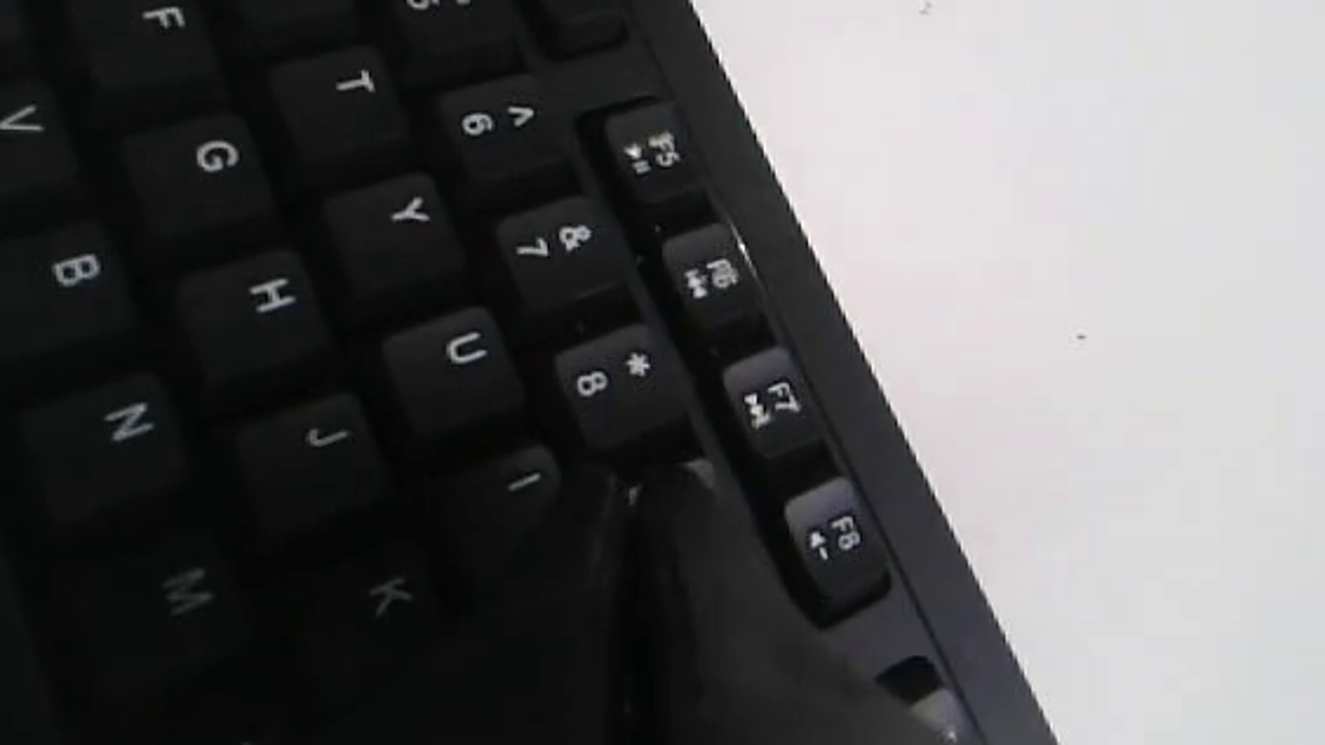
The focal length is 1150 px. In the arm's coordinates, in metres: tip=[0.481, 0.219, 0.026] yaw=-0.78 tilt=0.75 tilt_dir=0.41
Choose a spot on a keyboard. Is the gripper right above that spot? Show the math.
Keyboard: at (323, 196)
Going straight down, the gripper lands at: (572, 621)
Gap right in the picture ~ -0.034 m
Gap up in the picture ~ 0.050 m
Picture right, in the arm's axes = (cos(yaw), sin(yaw)) = (cos(-0.78), sin(-0.78)) = (0.711, -0.703)
Picture up, in the arm's axes = (-sin(yaw), cos(yaw)) = (0.703, 0.711)
Move = gap right * picture right + gap up * picture up = -0.034 * (0.711, -0.703) + 0.050 * (0.703, 0.711) = (0.011, 0.059) m
Goal = tip + move = (0.481, 0.219) + (0.011, 0.059) = (0.492, 0.278) m
Length of the move = sqrt(0.011**2 + 0.059**2) = 0.060 m
Lined up (within 0.02 m)? 0.060 >= 0.02, so no
